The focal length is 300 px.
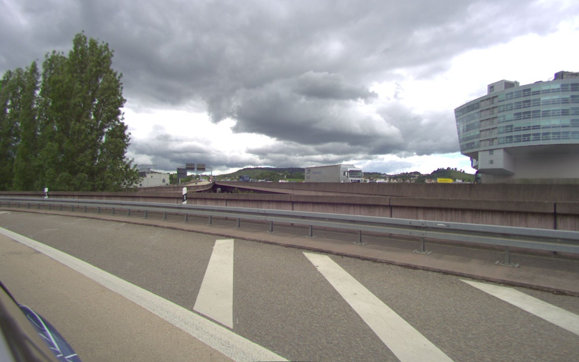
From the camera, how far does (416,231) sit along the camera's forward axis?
5.47 m

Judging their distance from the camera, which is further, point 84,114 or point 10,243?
point 84,114

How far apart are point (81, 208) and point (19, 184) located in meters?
24.2

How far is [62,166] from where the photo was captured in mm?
30387

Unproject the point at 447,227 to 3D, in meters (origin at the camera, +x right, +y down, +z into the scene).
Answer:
(2.75, 0.78, 5.08)

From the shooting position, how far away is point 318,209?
8410 millimetres

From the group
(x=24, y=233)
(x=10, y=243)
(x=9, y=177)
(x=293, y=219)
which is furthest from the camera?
(x=9, y=177)

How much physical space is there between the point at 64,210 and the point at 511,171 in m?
40.4

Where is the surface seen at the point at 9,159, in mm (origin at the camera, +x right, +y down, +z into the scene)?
(-35222, -2553, 38508)

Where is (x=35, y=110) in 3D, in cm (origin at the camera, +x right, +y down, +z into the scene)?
(-2919, -783, 3513)

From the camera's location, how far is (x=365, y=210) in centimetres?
754

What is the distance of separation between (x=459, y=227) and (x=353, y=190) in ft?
68.7

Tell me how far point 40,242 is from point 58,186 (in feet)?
81.4

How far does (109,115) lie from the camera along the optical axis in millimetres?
31747

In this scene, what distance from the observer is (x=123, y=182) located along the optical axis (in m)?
33.6

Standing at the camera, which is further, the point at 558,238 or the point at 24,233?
the point at 24,233

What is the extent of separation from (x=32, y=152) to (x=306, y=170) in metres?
40.4

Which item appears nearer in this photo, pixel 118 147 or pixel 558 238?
pixel 558 238

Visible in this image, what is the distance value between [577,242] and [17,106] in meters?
54.7

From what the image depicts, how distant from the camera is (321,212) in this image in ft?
27.3

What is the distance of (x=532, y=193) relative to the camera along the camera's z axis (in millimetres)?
12563

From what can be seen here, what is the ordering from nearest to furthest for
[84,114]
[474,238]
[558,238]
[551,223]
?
[558,238], [474,238], [551,223], [84,114]

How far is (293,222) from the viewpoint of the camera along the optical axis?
7268 mm
